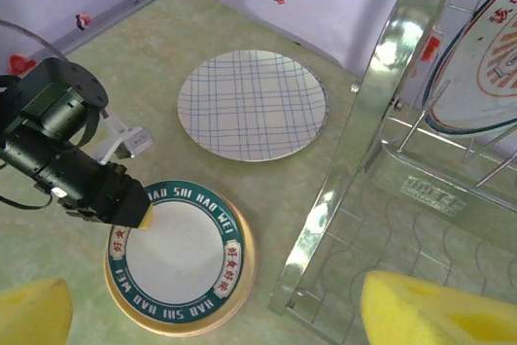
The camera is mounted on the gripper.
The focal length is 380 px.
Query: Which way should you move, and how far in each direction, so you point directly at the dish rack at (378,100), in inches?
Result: 3.8 in right, 0.1 in up
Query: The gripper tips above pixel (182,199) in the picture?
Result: no
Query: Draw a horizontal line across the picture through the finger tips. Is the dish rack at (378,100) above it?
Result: yes
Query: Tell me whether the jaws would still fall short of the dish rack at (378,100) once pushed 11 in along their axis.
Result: no
